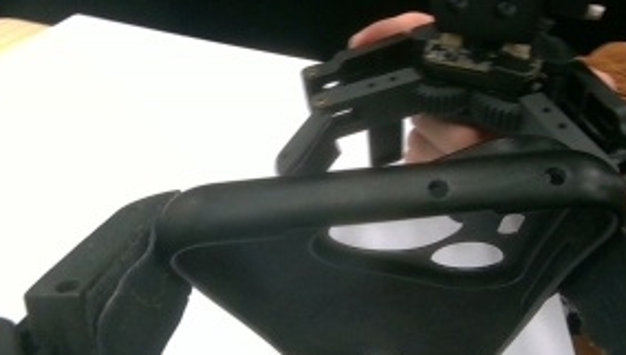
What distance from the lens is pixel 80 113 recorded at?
0.400 meters

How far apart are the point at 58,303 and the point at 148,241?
0.020 meters

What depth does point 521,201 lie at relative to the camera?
0.073 meters

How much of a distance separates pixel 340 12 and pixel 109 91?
0.665m

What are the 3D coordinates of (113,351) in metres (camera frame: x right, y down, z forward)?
(-0.029, 0.026, 0.071)

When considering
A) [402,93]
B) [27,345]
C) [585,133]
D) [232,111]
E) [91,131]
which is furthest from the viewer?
[232,111]

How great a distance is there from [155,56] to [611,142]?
0.440 meters

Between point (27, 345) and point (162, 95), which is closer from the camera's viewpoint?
point (27, 345)

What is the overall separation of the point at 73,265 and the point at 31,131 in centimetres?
35.3

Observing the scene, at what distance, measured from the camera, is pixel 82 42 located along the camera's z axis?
499 millimetres

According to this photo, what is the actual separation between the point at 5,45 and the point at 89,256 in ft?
1.820

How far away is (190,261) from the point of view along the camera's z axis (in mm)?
86

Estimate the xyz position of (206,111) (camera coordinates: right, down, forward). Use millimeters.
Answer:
(-94, -59, 430)

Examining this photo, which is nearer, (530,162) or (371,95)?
(530,162)

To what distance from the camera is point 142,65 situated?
0.481 metres

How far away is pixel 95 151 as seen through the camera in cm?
36.3

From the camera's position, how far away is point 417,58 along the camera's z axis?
0.216 metres

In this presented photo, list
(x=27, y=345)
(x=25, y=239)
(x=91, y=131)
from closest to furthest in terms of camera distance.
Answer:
(x=27, y=345)
(x=25, y=239)
(x=91, y=131)

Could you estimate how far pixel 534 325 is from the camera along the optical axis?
0.913ft

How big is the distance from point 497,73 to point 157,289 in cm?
15.9

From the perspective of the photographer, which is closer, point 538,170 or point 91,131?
point 538,170

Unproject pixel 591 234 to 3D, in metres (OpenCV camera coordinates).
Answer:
(0.046, 0.009, 0.077)

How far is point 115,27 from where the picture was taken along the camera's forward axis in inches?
21.22
